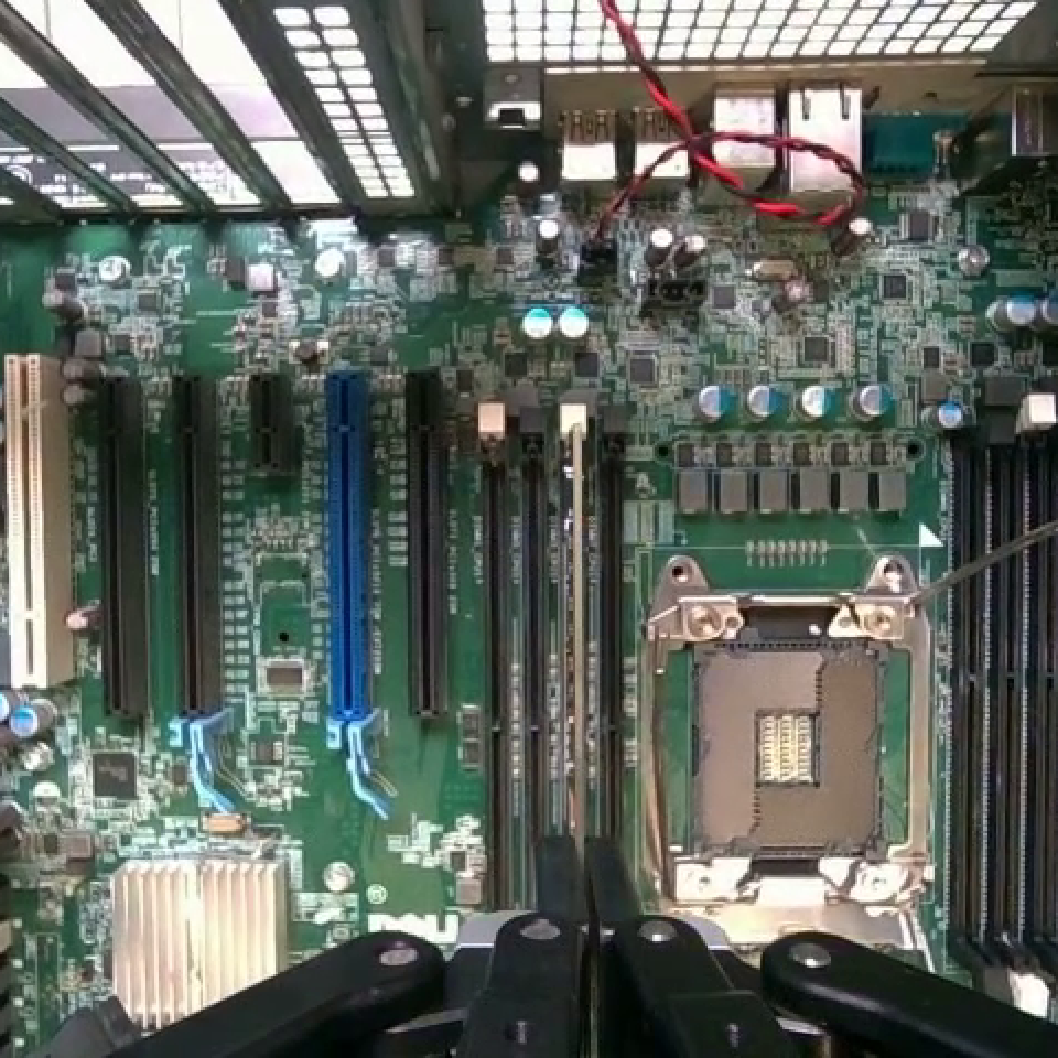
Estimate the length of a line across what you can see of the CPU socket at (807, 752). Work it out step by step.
Actual size ≈ 7.8 cm
Endpoints: (640, 752), (931, 752)
Apparent size = 931 - 640 = 291 px
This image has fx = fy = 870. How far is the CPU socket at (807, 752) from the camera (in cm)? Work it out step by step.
Depth = focal length × actual size / apparent size = 870 × 7.8 / 291 = 23.3 cm
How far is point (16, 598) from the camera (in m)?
0.221
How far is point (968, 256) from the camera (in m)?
0.227
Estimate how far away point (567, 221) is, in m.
0.230
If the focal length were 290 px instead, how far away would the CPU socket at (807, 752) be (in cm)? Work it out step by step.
Depth = focal length × actual size / apparent size = 290 × 7.8 / 291 = 7.8 cm
